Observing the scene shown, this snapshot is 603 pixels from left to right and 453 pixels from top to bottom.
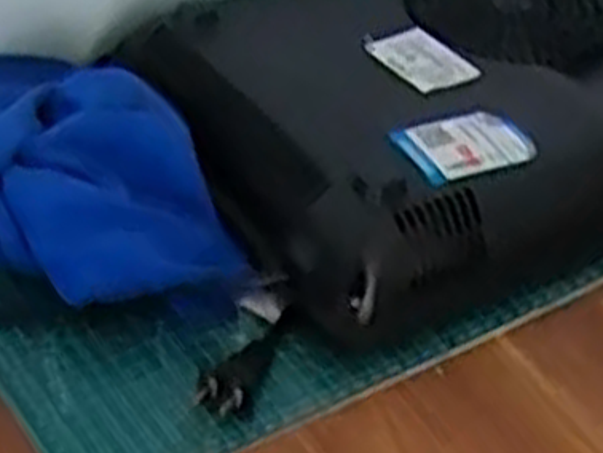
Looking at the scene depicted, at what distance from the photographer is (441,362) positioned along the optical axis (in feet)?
1.969

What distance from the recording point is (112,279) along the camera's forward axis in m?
0.596

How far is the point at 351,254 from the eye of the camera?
0.595 m

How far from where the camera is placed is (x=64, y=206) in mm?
589

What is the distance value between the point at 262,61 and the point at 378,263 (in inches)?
7.94

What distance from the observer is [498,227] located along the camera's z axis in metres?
0.621

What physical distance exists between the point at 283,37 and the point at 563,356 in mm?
271

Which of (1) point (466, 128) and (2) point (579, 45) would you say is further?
(2) point (579, 45)

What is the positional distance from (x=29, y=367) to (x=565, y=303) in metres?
0.267

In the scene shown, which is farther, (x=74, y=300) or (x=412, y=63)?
(x=412, y=63)

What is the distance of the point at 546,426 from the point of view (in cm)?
56.2

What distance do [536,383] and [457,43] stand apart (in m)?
0.264

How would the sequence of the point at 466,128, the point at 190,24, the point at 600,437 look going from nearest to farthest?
the point at 600,437 → the point at 466,128 → the point at 190,24

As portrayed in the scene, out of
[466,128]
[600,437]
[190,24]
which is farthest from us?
[190,24]

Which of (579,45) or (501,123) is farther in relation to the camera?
(579,45)

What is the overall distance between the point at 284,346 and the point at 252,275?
49mm

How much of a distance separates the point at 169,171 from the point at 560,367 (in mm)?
207

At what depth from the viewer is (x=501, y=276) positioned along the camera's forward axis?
24.45 inches

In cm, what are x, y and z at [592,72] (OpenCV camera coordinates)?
(17.3, -9.1, 76.3)

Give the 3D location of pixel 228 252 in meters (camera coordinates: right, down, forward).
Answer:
(-0.036, 0.013, 0.628)

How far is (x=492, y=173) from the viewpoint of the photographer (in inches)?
24.69

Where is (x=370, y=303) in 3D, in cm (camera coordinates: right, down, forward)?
(3.2, 3.6, 58.8)

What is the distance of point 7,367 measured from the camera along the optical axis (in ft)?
1.965
